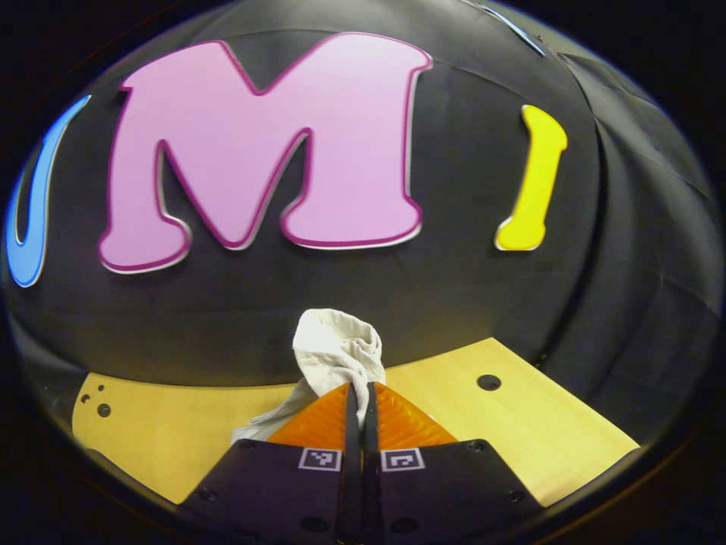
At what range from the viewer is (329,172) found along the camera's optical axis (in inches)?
7.89

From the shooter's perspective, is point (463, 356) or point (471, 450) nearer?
point (471, 450)

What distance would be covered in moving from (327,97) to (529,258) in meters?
0.43

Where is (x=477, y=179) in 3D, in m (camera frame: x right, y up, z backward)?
(0.142, 0.133, -0.256)

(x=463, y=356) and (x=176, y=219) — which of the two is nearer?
(x=176, y=219)

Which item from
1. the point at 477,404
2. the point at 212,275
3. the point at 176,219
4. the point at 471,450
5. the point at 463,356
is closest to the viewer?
the point at 471,450

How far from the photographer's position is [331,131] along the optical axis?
0.18 meters

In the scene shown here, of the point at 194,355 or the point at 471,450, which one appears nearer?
the point at 471,450

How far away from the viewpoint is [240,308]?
24.7cm

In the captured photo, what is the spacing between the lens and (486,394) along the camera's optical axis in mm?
361

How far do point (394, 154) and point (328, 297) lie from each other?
7.48 inches

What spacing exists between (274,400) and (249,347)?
6.09 inches

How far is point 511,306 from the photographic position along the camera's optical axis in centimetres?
44.1

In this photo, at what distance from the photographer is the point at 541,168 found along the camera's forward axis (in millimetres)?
277

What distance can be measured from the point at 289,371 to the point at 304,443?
314mm

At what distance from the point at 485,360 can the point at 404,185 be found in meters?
0.45

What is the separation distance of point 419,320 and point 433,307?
0.03 metres

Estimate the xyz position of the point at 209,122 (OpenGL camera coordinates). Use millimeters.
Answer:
(-132, 148, -138)

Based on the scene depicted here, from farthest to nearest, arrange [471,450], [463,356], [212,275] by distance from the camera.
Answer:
1. [463,356]
2. [212,275]
3. [471,450]

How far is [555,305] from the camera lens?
0.51 metres

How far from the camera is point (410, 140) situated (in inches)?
8.14

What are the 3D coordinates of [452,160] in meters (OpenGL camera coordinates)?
(0.101, 0.145, -0.234)

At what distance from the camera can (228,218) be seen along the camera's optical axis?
0.625 ft
